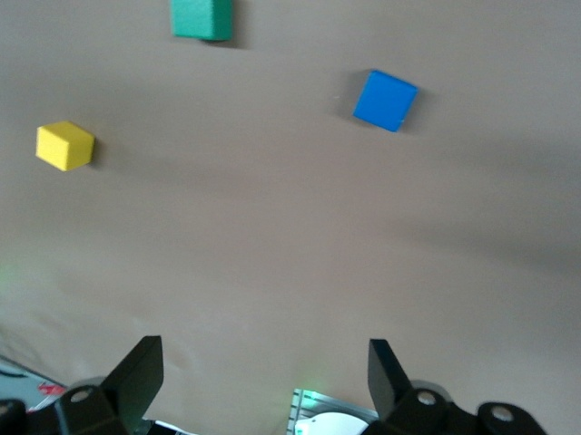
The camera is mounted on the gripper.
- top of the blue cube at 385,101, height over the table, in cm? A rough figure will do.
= 5
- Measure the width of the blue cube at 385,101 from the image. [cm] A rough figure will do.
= 5
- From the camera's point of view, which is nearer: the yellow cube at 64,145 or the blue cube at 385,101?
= blue cube
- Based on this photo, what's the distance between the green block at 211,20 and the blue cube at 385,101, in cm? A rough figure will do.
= 20
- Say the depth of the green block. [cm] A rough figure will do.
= 37
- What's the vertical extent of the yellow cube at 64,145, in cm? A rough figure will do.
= 5
